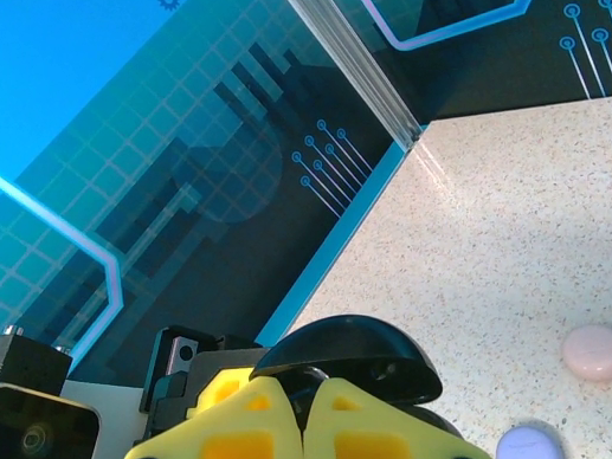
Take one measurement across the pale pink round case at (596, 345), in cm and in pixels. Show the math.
True size ≈ 4.7 cm
Endpoints: (596, 324), (596, 381)
Size in the image = 381 − 324 = 57 px
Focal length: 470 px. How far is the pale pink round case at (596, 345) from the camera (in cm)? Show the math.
Distance = focal length × true size / size in the image = 470 × 4.7 / 57 = 38.8 cm
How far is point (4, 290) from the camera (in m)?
0.566
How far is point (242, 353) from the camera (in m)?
0.149
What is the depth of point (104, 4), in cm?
59.5
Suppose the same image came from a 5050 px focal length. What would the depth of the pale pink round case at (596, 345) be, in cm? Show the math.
Distance = focal length × true size / size in the image = 5050 × 4.7 / 57 = 416.4 cm
